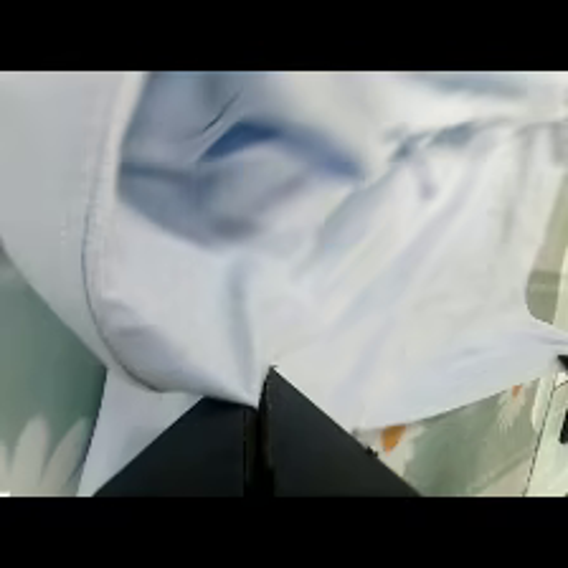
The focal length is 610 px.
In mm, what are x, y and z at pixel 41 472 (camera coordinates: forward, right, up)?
(234, -86, -69)

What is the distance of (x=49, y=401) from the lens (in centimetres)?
22.7

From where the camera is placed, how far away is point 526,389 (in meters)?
0.765

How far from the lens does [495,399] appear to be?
0.673m

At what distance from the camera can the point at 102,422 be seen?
24.7cm

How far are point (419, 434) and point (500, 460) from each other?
0.300 m

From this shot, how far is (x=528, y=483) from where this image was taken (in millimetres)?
918

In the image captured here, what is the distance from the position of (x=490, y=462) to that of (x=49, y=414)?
62.8cm

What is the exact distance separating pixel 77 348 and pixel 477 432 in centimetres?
53.8

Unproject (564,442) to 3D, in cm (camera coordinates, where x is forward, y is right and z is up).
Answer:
(104.0, 51.2, -25.4)

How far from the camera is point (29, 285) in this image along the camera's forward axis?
0.681ft

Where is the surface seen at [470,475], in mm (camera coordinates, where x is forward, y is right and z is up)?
(675, 228, -202)

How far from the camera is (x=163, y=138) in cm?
23.8

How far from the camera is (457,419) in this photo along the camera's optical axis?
59.2 cm

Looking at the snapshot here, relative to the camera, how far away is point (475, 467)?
0.681 metres
